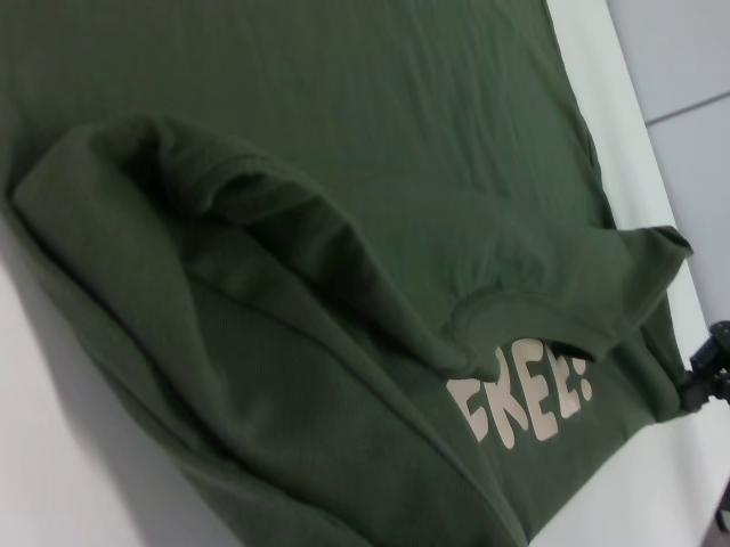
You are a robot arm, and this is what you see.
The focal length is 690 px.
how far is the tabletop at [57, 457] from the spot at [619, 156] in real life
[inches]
25.0 inches

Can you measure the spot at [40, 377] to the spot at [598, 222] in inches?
18.7 inches

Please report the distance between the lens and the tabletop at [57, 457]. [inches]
6.1 inches

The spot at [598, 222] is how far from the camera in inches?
21.6 inches

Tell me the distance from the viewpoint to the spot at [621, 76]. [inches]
31.1 inches

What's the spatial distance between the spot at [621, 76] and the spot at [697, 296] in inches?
10.5 inches

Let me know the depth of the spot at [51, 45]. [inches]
7.2 inches

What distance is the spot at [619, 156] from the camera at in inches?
26.7 inches

